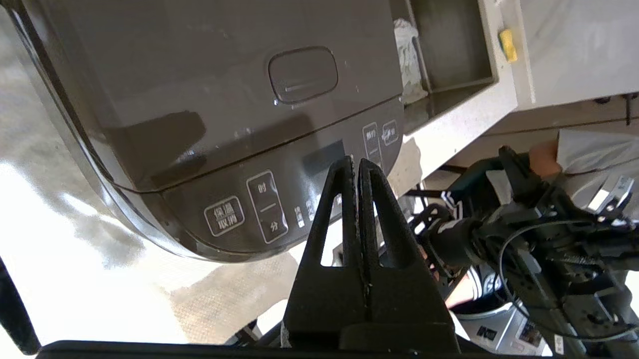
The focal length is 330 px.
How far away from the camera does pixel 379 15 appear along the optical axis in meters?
0.273

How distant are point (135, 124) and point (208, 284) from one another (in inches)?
10.15

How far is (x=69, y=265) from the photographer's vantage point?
0.981ft

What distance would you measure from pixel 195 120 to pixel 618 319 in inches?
20.71

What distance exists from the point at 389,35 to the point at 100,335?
38.0cm

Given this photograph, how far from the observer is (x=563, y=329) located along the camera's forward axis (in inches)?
17.43

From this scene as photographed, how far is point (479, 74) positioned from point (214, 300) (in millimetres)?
777

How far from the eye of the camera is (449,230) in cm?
52.5

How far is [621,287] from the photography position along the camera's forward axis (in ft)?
1.276

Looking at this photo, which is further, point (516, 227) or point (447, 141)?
point (447, 141)

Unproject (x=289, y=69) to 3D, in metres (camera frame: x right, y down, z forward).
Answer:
(-0.021, -0.076, 0.216)

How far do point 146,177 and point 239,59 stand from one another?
0.087 m

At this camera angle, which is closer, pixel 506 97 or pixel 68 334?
pixel 68 334

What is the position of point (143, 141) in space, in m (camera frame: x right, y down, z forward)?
(-0.090, -0.022, 0.166)

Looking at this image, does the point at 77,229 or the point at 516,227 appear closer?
the point at 77,229

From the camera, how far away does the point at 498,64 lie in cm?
80.2

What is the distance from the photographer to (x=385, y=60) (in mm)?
274

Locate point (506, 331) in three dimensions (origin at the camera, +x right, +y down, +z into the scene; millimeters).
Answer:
(607, 481, 1061)

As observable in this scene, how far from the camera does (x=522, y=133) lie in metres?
1.189

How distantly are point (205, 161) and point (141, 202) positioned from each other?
0.129ft

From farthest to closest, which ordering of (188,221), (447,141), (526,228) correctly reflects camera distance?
(447,141)
(526,228)
(188,221)

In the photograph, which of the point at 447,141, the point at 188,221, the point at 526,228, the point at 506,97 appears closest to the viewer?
the point at 188,221

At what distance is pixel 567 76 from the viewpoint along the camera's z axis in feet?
2.542
